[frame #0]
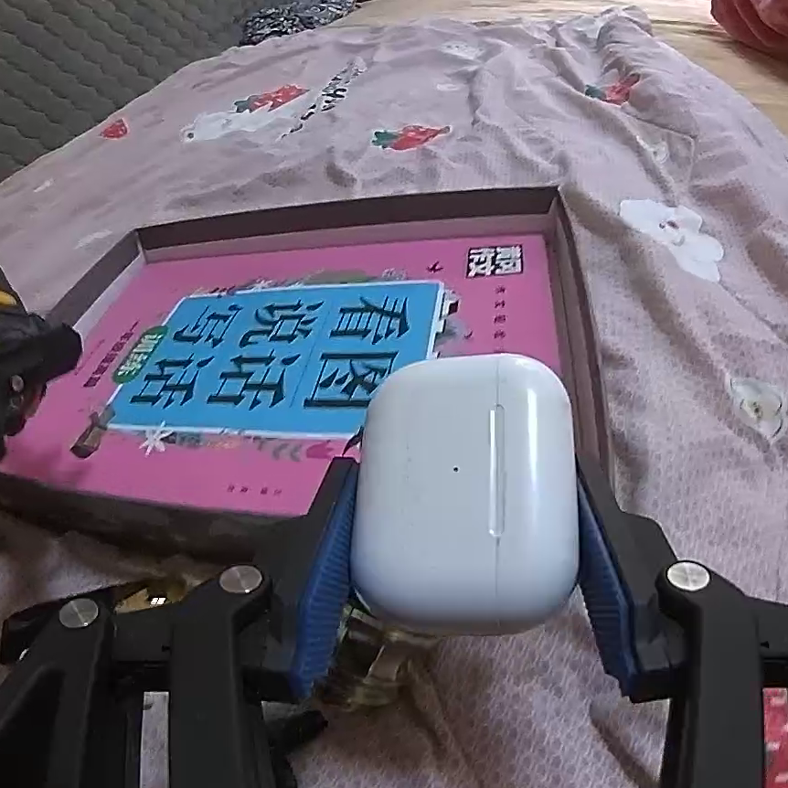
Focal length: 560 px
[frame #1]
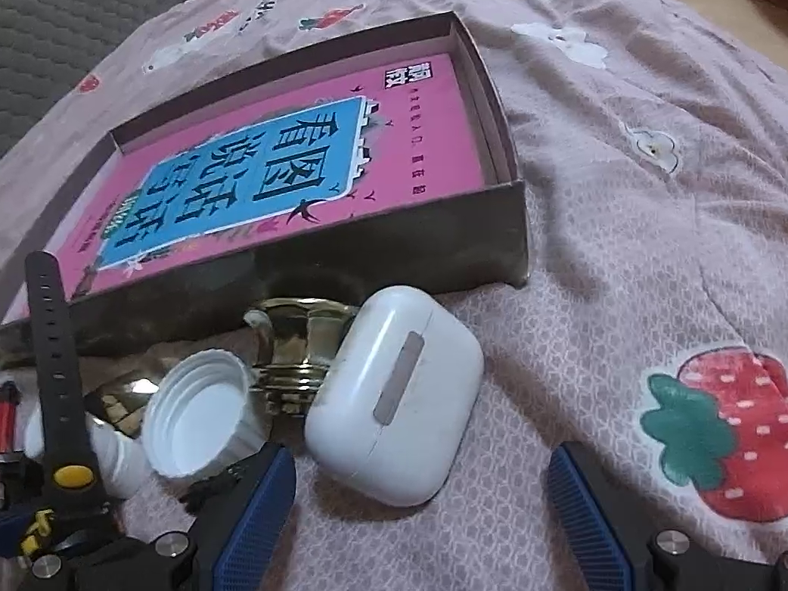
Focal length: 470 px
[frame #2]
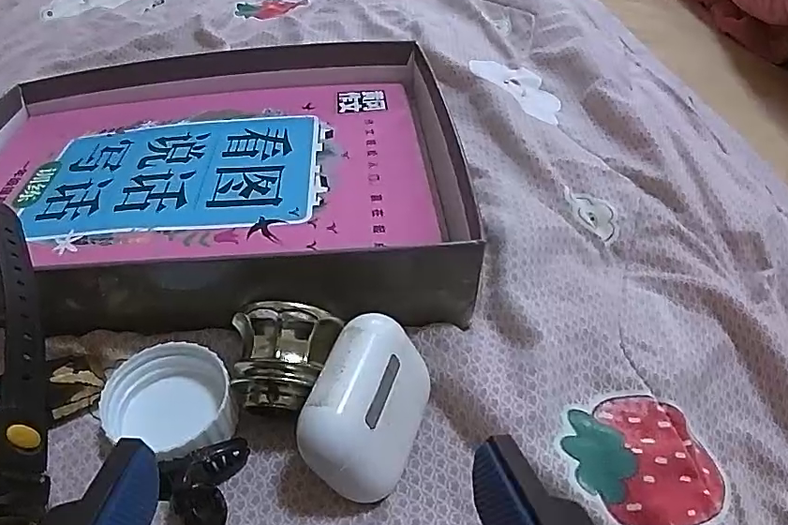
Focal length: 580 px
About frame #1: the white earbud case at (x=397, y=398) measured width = 0.039 m.
